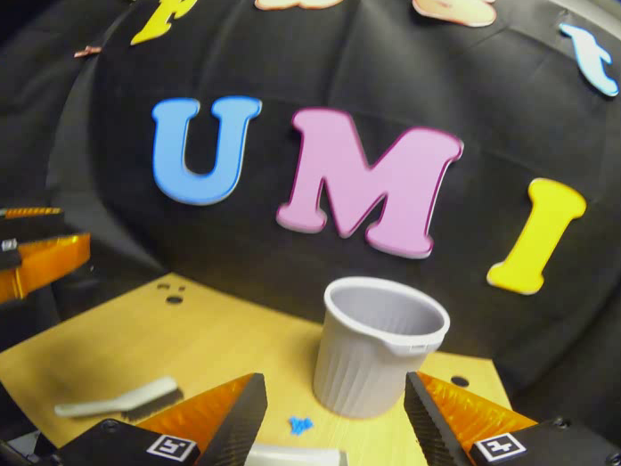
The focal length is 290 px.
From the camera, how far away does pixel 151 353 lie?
1.672 ft

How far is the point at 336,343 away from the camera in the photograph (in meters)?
0.410

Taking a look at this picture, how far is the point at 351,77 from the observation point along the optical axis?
0.497m

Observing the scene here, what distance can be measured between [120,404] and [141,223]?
65.6cm

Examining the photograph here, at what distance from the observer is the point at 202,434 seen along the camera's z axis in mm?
74

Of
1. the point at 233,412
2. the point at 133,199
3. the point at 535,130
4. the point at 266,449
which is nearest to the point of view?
the point at 233,412

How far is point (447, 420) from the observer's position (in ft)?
0.257

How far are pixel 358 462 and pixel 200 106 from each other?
907mm

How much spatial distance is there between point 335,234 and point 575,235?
0.579m

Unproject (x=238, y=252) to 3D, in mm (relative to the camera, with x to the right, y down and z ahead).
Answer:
(-193, 57, 738)

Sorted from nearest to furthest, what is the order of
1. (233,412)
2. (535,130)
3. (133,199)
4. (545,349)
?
(233,412)
(535,130)
(545,349)
(133,199)

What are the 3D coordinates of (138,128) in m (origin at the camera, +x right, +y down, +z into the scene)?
(-0.500, -0.347, 0.659)

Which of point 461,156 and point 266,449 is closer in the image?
point 266,449

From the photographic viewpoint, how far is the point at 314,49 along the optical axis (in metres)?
0.493

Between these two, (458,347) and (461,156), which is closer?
(461,156)

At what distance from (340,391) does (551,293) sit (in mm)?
569

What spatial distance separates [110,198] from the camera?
0.799m

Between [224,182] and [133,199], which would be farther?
[133,199]

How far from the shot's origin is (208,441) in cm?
7.0

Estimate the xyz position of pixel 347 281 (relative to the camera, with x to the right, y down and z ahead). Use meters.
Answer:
(0.073, 0.107, 0.545)

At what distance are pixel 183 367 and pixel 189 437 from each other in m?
0.533

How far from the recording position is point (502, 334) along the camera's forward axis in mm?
578

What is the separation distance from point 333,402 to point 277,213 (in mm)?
471
